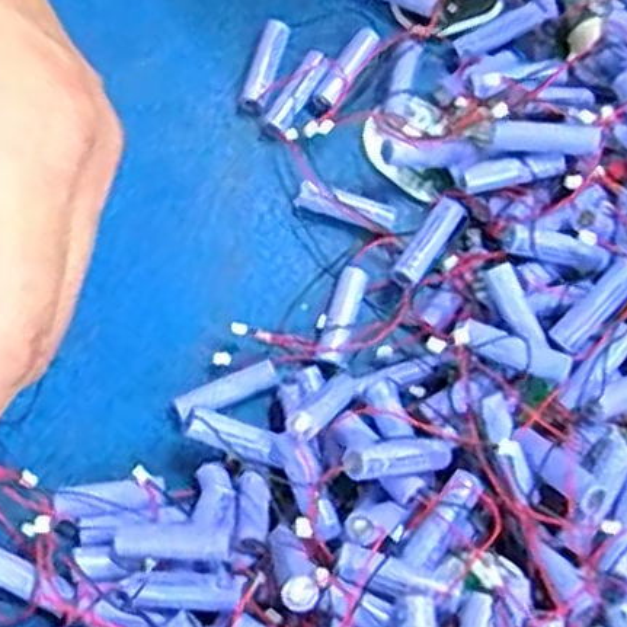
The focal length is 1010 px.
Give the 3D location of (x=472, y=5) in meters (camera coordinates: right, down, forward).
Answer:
(0.087, -0.170, 0.549)

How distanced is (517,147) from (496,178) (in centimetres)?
1.8

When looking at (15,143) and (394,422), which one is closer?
(15,143)

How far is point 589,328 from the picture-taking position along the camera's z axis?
0.476m

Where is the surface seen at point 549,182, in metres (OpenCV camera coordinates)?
(0.115, -0.064, 0.494)

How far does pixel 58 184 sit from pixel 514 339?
322 mm

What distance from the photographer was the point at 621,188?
1.594 ft

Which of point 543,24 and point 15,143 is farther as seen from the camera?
point 543,24

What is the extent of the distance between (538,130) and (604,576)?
206mm

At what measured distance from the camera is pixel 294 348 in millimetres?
488

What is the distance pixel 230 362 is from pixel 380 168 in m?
0.133

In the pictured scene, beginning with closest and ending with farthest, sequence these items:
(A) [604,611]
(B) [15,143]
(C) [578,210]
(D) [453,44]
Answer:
(B) [15,143], (A) [604,611], (C) [578,210], (D) [453,44]

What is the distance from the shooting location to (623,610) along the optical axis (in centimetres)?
41.8

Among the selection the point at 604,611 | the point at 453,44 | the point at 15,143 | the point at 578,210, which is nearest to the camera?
the point at 15,143

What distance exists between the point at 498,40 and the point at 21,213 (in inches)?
17.40

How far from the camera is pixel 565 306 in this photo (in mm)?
480

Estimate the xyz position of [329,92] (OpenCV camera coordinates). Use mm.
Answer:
(8, -116, 521)

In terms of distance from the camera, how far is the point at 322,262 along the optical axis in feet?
1.662

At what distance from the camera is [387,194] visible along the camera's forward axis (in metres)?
0.521

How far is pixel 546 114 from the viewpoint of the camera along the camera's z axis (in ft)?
1.607

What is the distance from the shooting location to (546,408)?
457 mm

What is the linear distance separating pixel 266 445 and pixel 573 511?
5.19 inches
